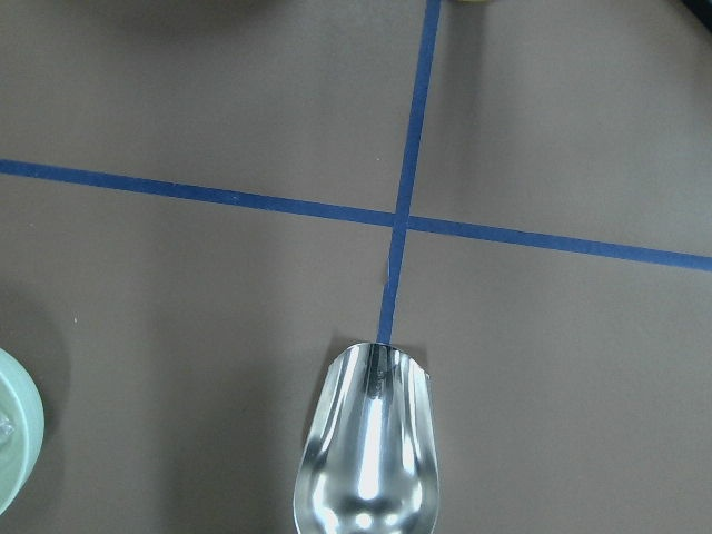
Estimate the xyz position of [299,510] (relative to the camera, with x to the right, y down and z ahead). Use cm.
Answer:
(-4.1, 17.4, 36.5)

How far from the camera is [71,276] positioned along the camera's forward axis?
0.36 m

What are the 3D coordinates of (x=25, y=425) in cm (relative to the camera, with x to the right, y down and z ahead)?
(-21.9, 10.6, 33.8)

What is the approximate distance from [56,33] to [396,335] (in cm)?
31.7

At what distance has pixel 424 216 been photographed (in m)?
0.37

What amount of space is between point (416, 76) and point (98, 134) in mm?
226

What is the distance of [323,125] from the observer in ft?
1.19

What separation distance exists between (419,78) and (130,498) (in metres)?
0.37

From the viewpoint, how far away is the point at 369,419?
1.178 feet

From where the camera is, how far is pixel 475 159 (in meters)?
0.37

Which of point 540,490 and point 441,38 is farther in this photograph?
point 540,490

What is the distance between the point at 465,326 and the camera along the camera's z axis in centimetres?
37.5

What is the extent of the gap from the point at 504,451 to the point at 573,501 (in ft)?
0.22

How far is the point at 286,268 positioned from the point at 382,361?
0.311 ft

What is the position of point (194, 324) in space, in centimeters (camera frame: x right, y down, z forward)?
(-11.7, 4.2, 37.0)

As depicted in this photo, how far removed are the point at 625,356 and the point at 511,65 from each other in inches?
8.98

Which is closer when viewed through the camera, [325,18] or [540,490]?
[325,18]

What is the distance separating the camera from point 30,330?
36.7cm

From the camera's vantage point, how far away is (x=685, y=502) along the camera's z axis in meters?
0.39

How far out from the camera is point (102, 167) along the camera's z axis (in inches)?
14.17
